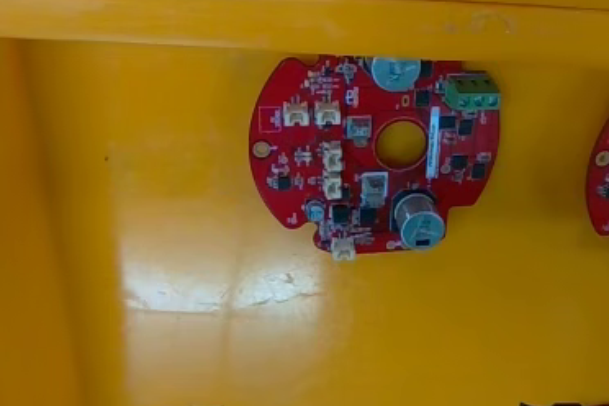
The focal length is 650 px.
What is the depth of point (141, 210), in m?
0.254
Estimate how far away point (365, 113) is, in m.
0.228
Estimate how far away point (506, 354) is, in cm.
28.6
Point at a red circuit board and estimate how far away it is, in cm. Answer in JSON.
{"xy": [290, 174], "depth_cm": 23.3}
